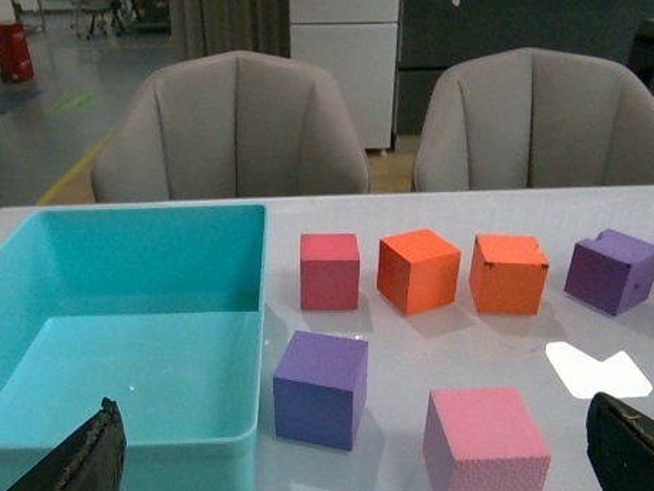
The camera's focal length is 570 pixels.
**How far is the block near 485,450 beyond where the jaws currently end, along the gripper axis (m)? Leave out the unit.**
0.165

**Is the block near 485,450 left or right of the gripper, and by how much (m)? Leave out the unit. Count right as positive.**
0.110

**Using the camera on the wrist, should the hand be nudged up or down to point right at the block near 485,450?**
down

